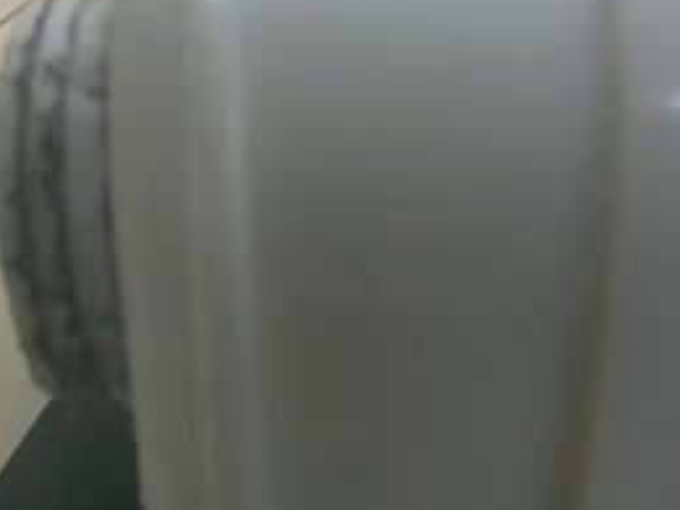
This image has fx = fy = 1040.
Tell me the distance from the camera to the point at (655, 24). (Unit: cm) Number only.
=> 5.5
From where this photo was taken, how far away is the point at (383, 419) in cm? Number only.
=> 5.6
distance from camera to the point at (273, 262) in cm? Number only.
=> 5.3
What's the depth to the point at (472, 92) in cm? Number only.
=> 5.4
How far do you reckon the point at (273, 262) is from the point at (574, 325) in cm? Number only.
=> 1.6
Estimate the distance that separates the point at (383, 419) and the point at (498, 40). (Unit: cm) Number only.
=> 2.1
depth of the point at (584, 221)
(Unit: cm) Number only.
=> 5.5
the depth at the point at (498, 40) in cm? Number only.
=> 5.4
